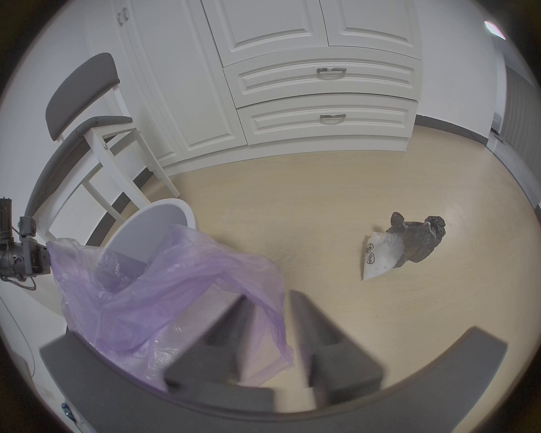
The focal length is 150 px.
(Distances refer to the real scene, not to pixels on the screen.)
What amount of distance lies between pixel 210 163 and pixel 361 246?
831 mm

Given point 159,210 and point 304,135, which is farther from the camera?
point 304,135

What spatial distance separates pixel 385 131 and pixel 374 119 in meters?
0.085

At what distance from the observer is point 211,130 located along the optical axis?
62.2cm

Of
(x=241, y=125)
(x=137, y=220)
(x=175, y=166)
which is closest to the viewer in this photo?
(x=137, y=220)

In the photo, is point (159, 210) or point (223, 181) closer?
point (159, 210)

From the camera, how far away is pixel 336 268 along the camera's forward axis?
305 mm

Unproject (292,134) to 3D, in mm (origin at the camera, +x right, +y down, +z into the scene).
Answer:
(100, -372, 600)

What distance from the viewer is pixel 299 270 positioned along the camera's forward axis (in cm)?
32.4

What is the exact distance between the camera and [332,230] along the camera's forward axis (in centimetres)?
37.1

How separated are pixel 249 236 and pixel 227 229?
0.086 metres

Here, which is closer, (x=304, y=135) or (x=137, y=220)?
(x=137, y=220)

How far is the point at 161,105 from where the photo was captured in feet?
1.661

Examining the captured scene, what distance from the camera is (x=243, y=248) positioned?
396mm

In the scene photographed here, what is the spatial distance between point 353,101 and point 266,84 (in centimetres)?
34.3

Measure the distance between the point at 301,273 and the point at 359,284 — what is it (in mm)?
130

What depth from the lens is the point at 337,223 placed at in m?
0.379

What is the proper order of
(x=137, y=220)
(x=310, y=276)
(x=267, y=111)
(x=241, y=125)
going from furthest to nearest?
(x=241, y=125)
(x=267, y=111)
(x=310, y=276)
(x=137, y=220)

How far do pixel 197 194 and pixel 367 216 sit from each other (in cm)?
68.0

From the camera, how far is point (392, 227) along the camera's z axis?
9.89 inches

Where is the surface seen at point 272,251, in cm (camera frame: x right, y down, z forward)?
(0.4, 8.9, 37.1)

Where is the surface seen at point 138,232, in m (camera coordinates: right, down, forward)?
(-0.234, 0.027, 0.204)

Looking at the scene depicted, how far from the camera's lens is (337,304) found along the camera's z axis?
10.02 inches
